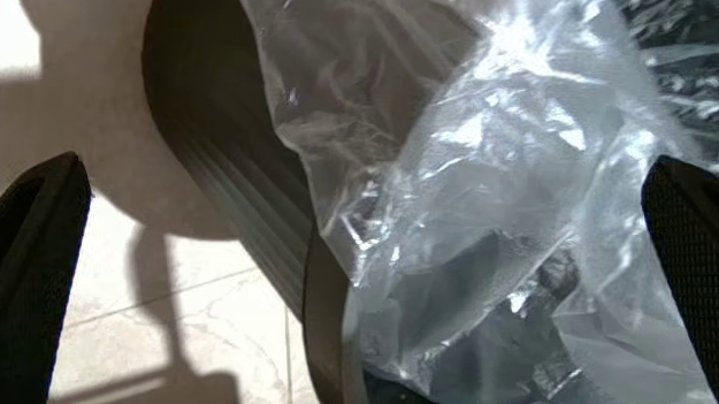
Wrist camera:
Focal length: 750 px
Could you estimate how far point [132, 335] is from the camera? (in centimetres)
About 54 centimetres
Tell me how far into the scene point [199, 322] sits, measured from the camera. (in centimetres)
About 57 centimetres
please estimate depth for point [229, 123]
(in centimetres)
About 33 centimetres
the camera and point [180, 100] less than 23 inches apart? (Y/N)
Y
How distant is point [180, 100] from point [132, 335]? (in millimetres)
About 217 millimetres
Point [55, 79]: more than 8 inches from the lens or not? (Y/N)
Y
